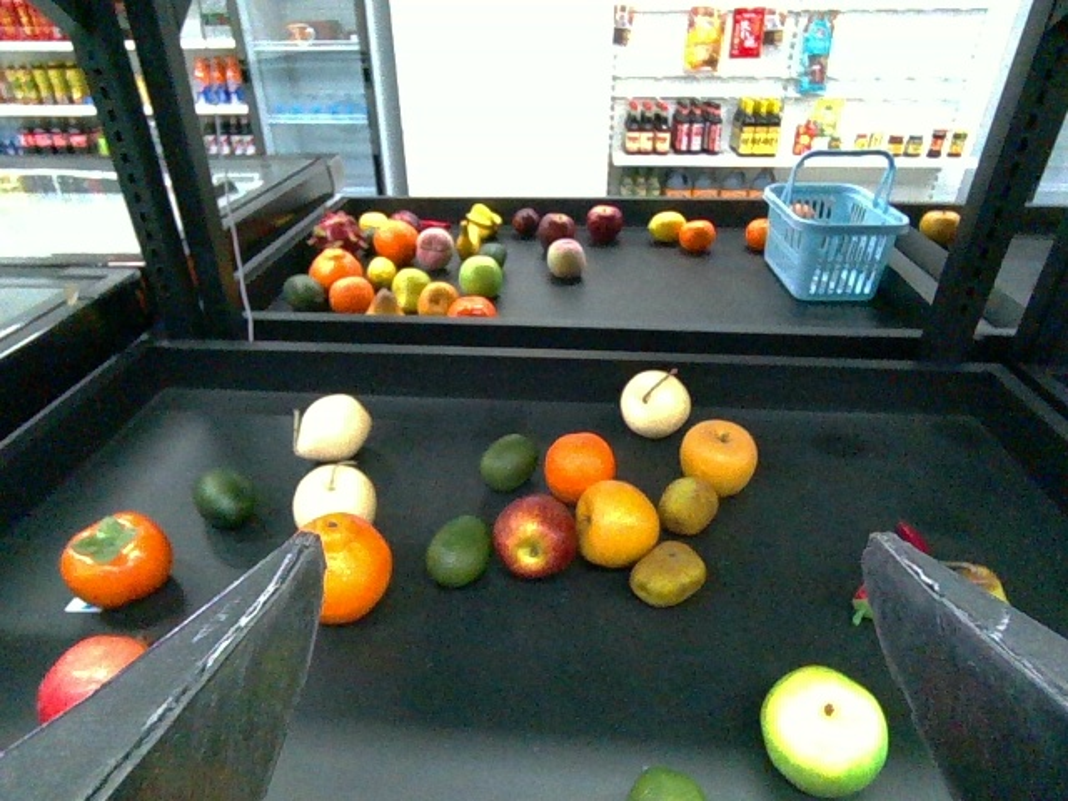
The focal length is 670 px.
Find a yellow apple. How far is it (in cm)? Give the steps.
Position in the image: (718, 454)
Edge pixels: (685, 433), (754, 475)
Apparent size = √((754 − 685)² + (475 − 433)²) = 81 px
True size ≈ 9.0 cm
Depth = focal length × true size ÷ apparent size = 670 × 9.0 ÷ 81 = 74.4 cm
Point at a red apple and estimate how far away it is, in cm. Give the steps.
Position in the image: (534, 534)
Edge pixels: (534, 494), (534, 578)
Apparent size = 578 − 494 = 84 px
True size ≈ 8.0 cm
Depth = focal length × true size ÷ apparent size = 670 × 8.0 ÷ 84 = 63.8 cm
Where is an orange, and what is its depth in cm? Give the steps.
Position in the image: (581, 464)
Edge pixels: (547, 484), (608, 443)
Apparent size = √((608 − 547)² + (484 − 443)²) = 73 px
True size ≈ 8.3 cm
Depth = focal length × true size ÷ apparent size = 670 × 8.3 ÷ 73 = 76.2 cm
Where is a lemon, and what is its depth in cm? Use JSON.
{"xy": [666, 227], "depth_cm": 156.3}
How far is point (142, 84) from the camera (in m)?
0.90
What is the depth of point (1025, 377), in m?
0.93
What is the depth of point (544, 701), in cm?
54.5
